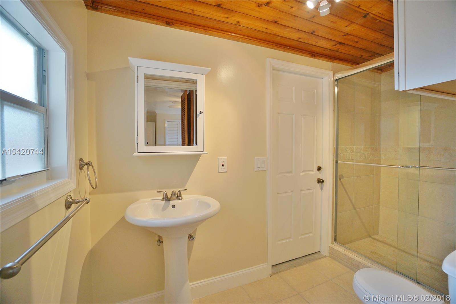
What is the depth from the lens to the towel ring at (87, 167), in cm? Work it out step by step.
Opposite edges: (79, 158), (97, 187)
Actual size across the view ~ 20.0 cm
Size in pixels = sqrt((97 - 79)**2 + (187 - 158)**2) = 34 px
Focal length ~ 190 px
Distance from the camera = focal length * actual size / size in pixels = 190 * 20.0 / 34 = 111.8 cm
